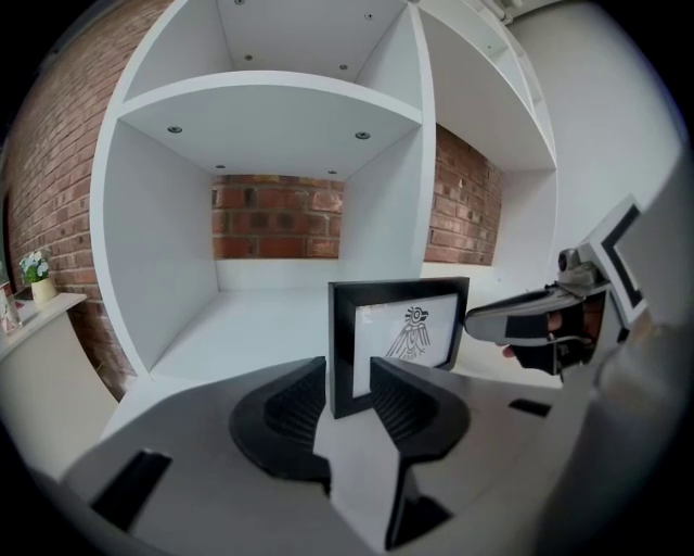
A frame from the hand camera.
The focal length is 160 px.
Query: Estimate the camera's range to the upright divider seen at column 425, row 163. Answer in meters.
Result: 0.110 m
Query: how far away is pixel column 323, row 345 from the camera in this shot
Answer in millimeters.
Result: 189 mm
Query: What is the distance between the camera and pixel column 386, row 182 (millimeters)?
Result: 160 mm
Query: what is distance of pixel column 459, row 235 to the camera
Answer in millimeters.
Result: 588 mm
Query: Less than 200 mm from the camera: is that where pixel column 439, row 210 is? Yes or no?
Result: no
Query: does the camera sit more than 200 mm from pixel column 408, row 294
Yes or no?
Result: no
